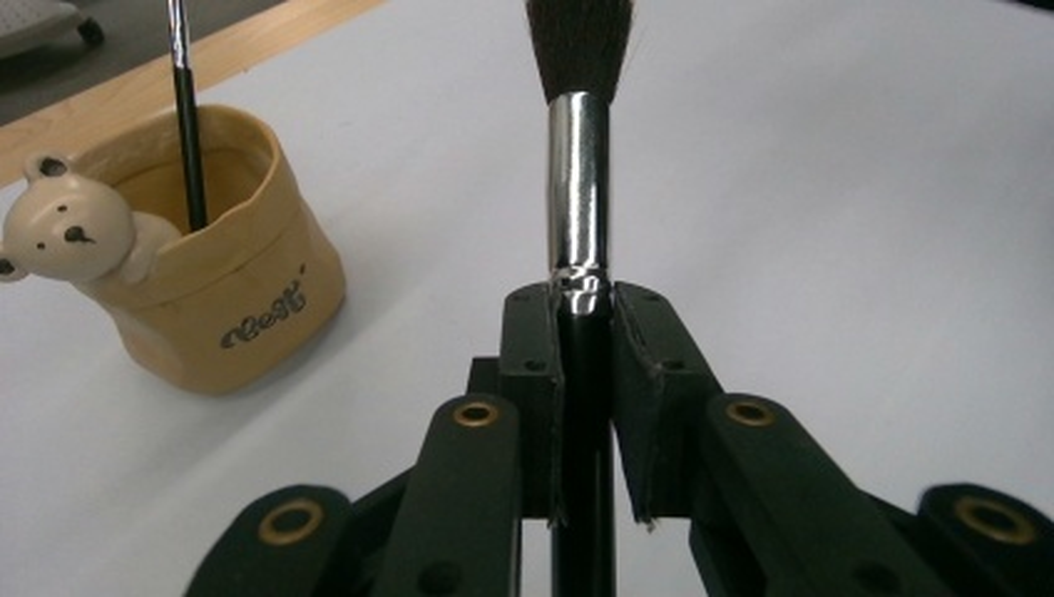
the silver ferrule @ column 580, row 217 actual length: 0.038 m
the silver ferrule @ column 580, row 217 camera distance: 0.089 m
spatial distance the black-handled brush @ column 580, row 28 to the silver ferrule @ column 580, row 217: 0.034 m
